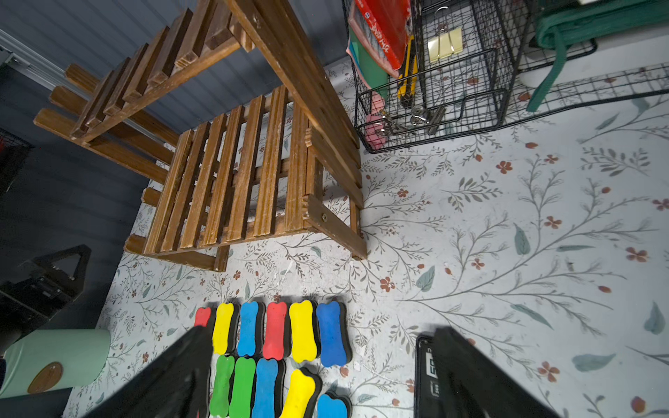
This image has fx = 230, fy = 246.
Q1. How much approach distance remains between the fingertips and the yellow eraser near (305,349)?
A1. Along where the gripper points, the separation between its tips and the yellow eraser near (305,349) is 14.0 centimeters.

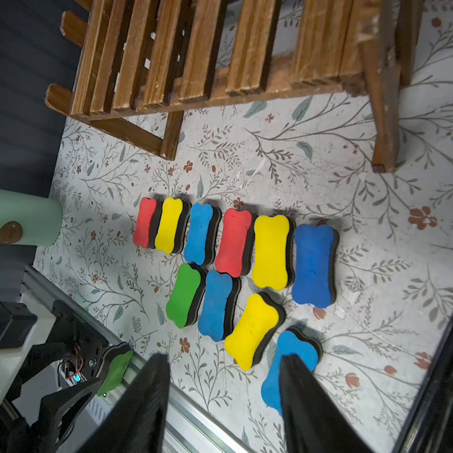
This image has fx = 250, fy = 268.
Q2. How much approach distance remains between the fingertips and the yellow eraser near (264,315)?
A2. Along where the gripper points, the separation between its tips and the yellow eraser near (264,315) is 12.9 centimeters.

